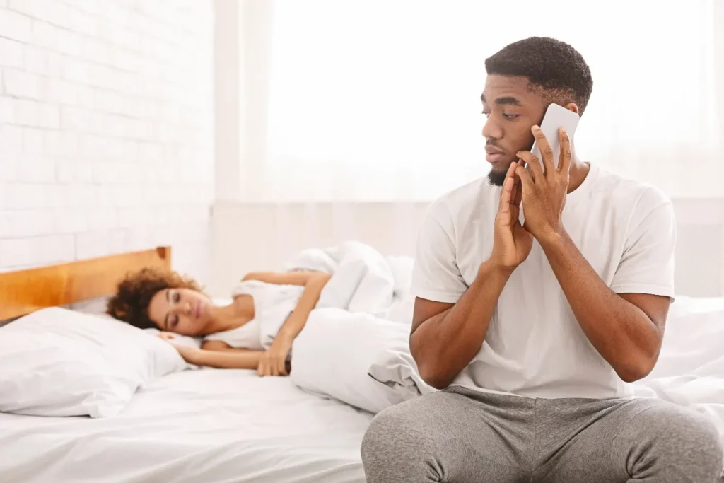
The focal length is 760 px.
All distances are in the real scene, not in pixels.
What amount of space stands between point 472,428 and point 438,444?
0.12 metres

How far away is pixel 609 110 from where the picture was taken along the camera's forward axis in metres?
3.14

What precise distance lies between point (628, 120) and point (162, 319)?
6.62 ft

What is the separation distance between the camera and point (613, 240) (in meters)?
1.47

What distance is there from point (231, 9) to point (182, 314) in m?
1.71

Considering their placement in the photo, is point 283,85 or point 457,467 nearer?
point 457,467

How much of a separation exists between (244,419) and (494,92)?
959 mm

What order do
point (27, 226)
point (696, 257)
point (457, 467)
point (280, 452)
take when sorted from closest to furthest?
point (457, 467) < point (280, 452) < point (27, 226) < point (696, 257)

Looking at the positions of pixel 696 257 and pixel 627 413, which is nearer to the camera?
pixel 627 413

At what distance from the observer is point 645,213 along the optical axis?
4.81 feet

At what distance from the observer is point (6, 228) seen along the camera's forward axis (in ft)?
7.25

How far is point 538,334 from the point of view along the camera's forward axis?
4.80 ft

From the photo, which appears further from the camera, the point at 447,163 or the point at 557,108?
the point at 447,163

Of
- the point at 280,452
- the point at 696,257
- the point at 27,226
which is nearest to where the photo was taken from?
the point at 280,452

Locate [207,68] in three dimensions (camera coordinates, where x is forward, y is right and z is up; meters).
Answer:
(3.59, -0.73, 0.82)

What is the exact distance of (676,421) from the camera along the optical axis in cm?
122

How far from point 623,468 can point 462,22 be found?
7.94 ft

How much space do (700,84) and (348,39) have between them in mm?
1501

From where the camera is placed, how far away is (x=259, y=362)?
233 centimetres

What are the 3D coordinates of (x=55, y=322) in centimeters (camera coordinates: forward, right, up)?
(212, -86, -23)

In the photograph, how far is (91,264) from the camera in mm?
2588

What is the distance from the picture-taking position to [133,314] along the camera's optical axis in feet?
8.34

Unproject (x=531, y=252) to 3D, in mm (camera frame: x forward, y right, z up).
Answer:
(1515, 339, -21)
